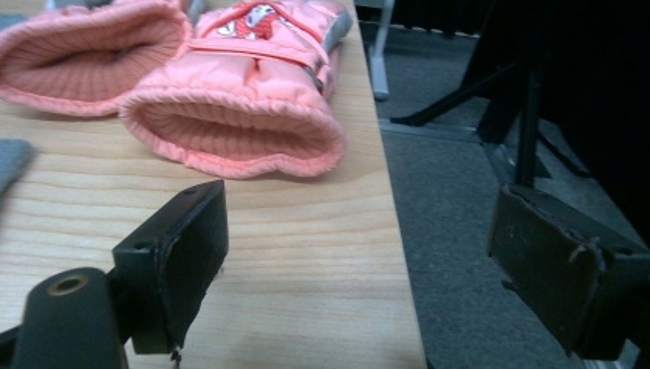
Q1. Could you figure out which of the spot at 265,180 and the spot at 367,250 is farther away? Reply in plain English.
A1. Given the spot at 265,180 and the spot at 367,250, the farther one from the lens is the spot at 265,180.

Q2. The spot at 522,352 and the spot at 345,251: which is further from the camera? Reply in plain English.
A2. Between the spot at 522,352 and the spot at 345,251, the more distant from the lens is the spot at 522,352.

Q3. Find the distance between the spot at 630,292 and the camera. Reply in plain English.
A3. The camera is separated from the spot at 630,292 by 2.4 inches.

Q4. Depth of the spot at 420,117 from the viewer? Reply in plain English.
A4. The distance from the camera to the spot at 420,117 comes out to 49.2 inches.

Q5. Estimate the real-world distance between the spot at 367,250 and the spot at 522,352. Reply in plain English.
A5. The spot at 367,250 and the spot at 522,352 are 31.2 inches apart.

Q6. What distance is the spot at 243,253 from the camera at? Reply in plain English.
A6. From the lens, the spot at 243,253 is about 5.5 inches away.

